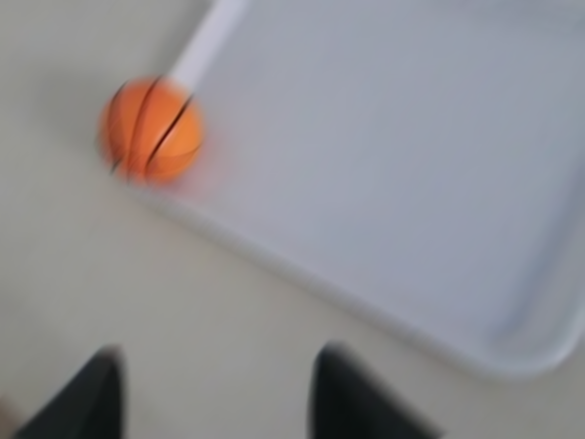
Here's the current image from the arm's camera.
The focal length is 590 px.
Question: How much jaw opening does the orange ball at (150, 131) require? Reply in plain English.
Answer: About 5.7 cm across.

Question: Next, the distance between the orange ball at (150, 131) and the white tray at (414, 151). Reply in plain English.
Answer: It comes to 14.5 cm.

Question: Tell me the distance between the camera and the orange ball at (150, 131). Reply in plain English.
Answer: I'd estimate 31.8 cm.

